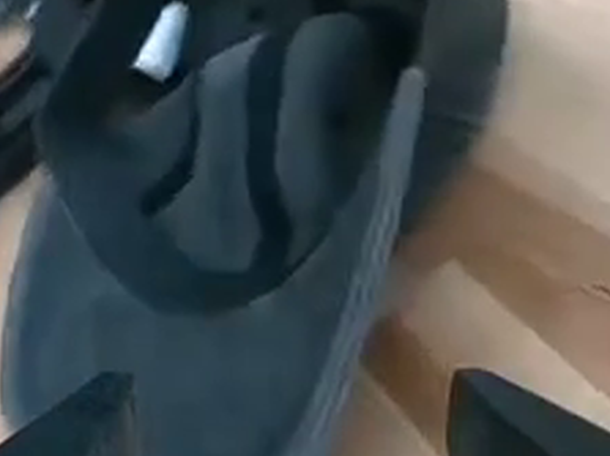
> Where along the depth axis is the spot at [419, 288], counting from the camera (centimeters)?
29.5 cm
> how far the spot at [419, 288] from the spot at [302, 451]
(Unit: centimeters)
7.9 cm
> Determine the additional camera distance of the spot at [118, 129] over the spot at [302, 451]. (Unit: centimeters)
16.0 cm
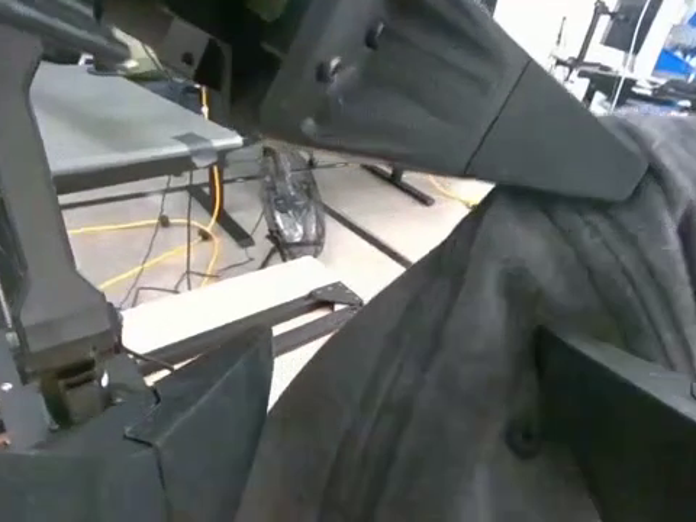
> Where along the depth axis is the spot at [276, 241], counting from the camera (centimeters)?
202.6 cm
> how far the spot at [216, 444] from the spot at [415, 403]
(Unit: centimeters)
4.2 cm
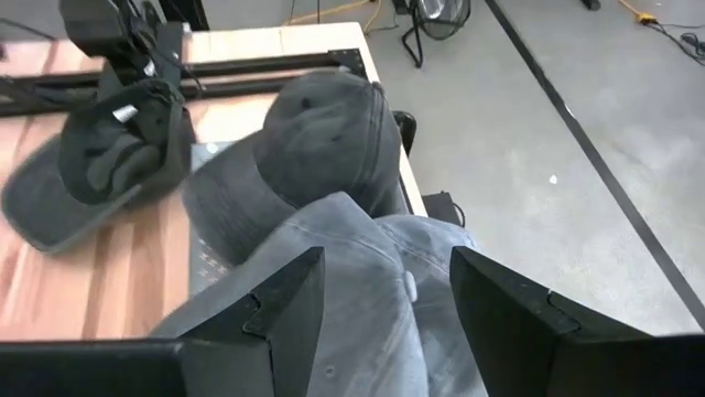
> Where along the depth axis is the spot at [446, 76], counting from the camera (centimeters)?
196.5 cm
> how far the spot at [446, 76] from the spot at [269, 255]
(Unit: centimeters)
193.8 cm
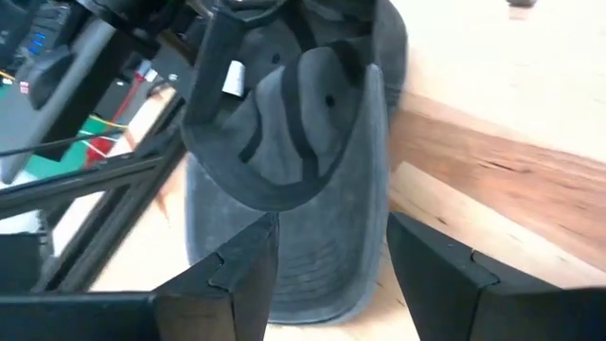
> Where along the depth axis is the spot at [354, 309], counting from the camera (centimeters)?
15.5 cm
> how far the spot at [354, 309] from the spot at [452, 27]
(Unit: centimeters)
20.0 cm
